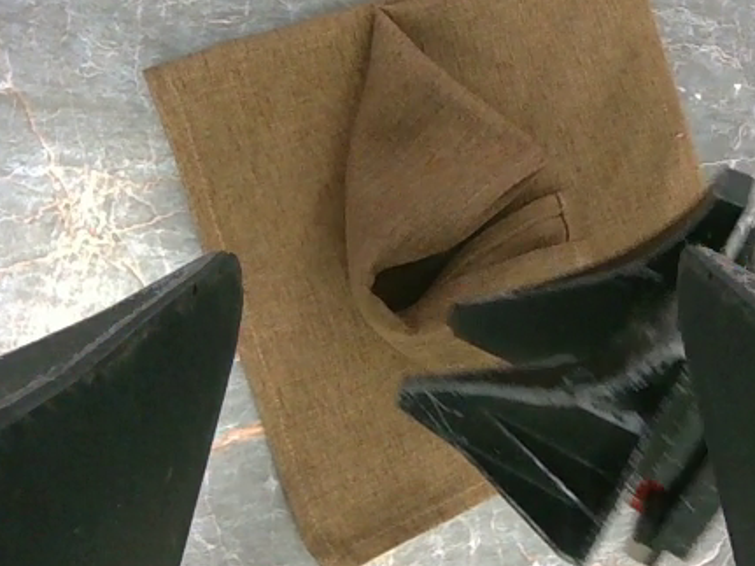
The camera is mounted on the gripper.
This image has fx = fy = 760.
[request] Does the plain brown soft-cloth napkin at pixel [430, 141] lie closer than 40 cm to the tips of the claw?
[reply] yes
